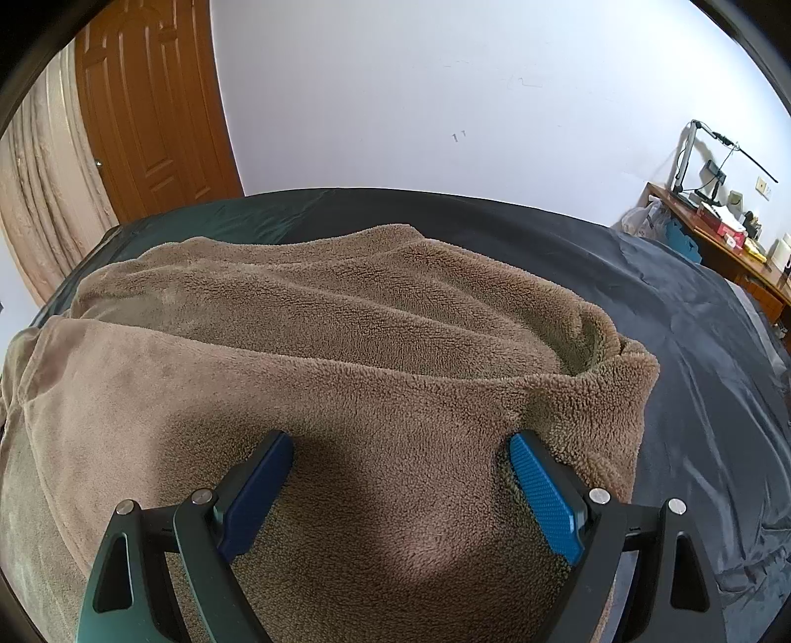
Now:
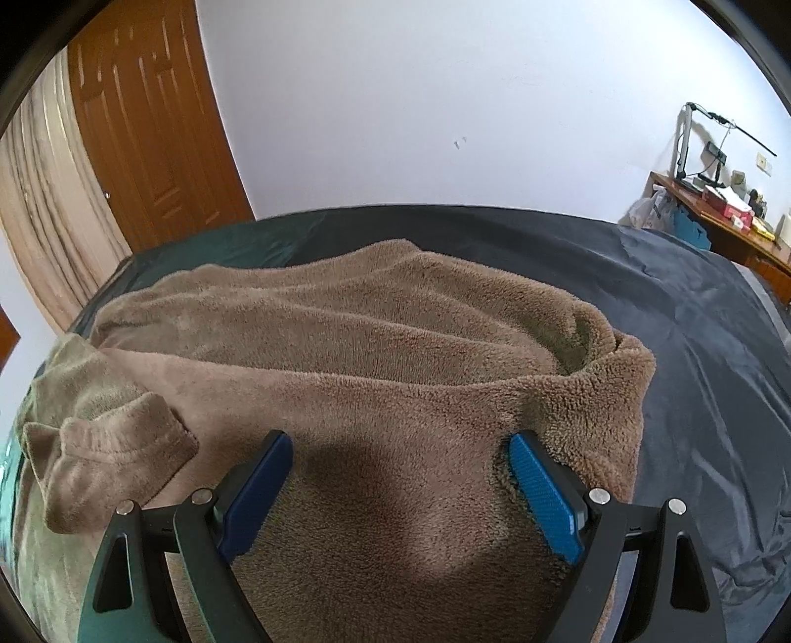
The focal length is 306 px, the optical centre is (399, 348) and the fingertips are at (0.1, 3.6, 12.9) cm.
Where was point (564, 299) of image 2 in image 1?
[571, 299]
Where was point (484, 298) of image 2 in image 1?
[489, 290]
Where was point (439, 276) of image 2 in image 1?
[443, 265]
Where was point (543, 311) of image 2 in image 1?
[549, 309]
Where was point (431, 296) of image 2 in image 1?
[435, 284]
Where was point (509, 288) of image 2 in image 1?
[516, 282]
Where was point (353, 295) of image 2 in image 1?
[352, 277]
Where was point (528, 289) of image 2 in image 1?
[535, 286]
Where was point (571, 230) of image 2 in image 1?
[571, 231]
